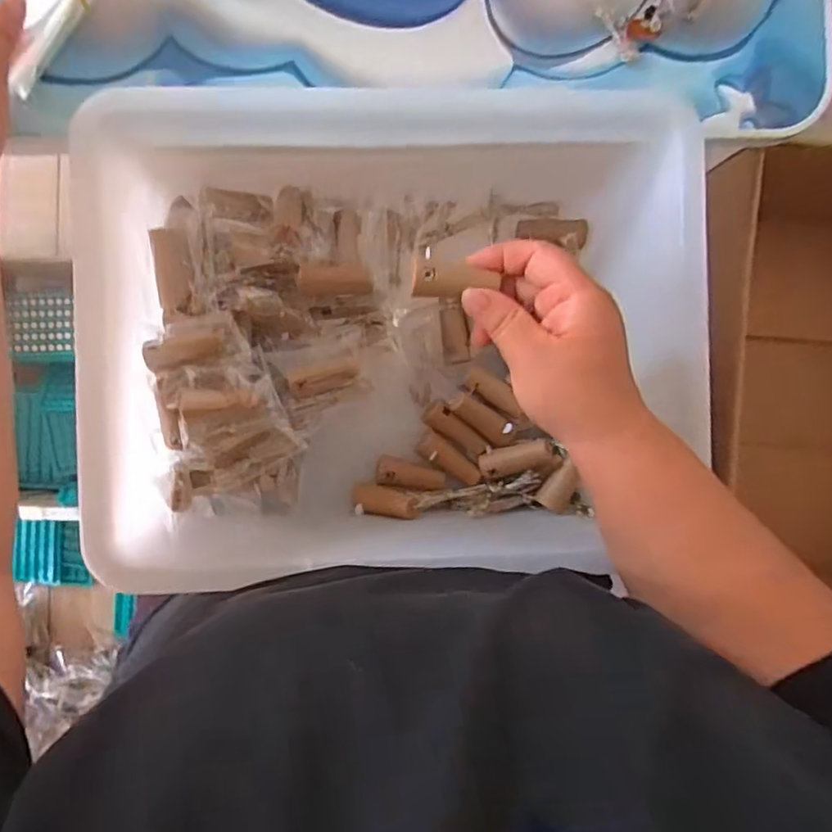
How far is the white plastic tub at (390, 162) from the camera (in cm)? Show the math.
Edge pixels: (75, 341), (708, 341)
Real span ≈ 42.3 cm
Span in pixels = 708 − 75 = 633 px
Focal length ≈ 610 px
Distance from the camera = focal length × real span ÷ span in pixels = 610 × 42.3 ÷ 633 = 40.8 cm
